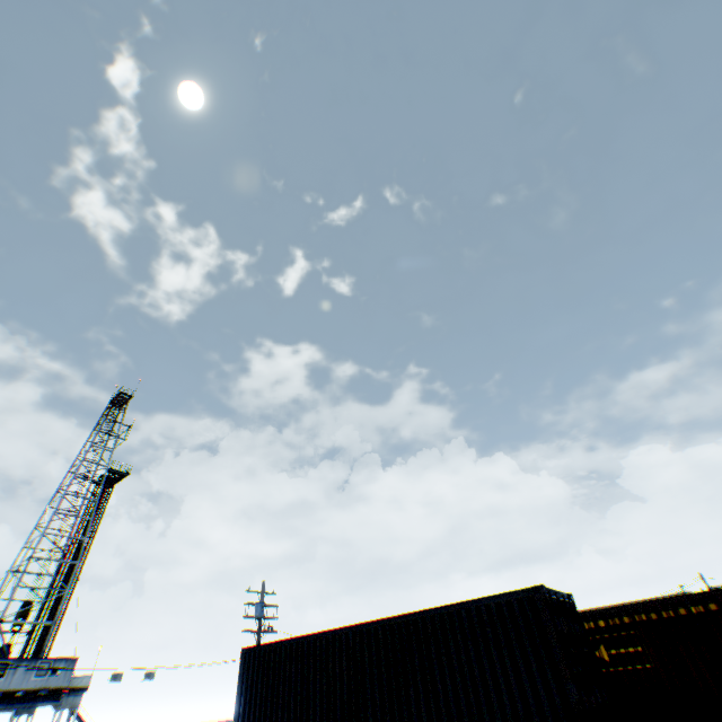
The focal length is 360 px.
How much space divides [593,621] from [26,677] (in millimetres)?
38061

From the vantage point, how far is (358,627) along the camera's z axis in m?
11.7

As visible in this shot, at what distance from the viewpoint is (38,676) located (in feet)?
88.3

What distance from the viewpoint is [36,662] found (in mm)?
27141

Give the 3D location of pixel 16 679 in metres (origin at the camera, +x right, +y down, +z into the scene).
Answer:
(-24.84, 22.97, 26.02)

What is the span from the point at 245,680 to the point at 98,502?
34.7m

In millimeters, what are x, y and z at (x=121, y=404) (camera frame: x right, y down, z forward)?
(-31024, 5621, 46719)

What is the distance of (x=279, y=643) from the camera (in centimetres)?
1341

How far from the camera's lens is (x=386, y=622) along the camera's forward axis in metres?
11.2

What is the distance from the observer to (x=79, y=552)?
38125 mm

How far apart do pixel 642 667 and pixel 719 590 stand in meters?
3.75

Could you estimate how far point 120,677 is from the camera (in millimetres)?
29984

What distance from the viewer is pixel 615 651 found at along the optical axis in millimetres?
13219

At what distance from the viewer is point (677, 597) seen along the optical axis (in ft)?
42.2

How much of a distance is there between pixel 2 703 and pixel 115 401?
28423mm

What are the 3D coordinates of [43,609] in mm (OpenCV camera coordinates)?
(-30157, 23622, 34281)
